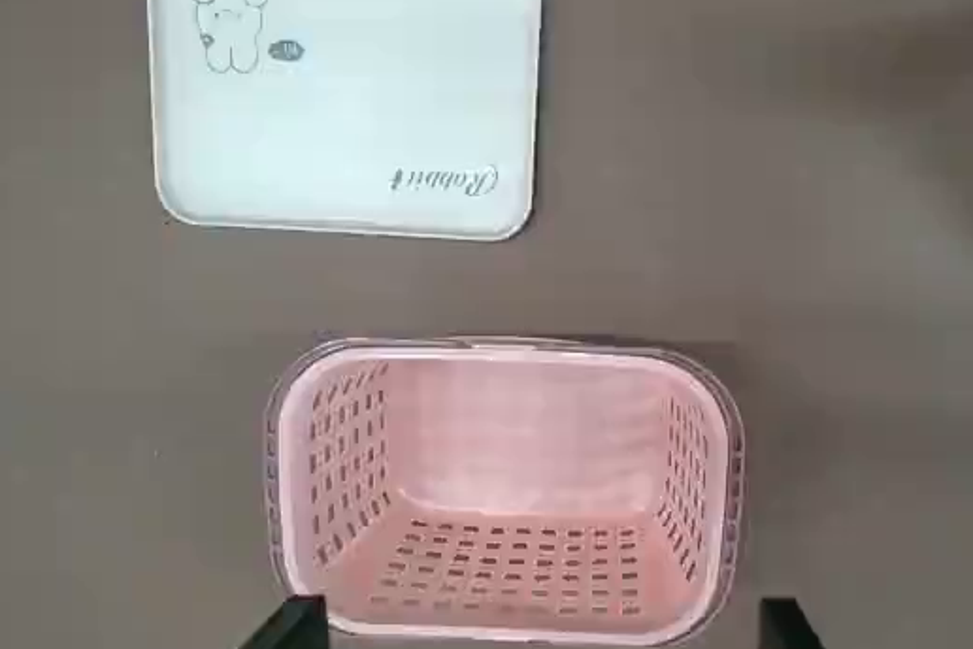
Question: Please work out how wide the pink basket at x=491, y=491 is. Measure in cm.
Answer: 20 centimeters, roughly.

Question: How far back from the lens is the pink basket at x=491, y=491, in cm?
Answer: It's roughly 64 centimeters from the lens.

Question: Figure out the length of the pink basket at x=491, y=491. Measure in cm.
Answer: Somewhere around 30 centimeters.

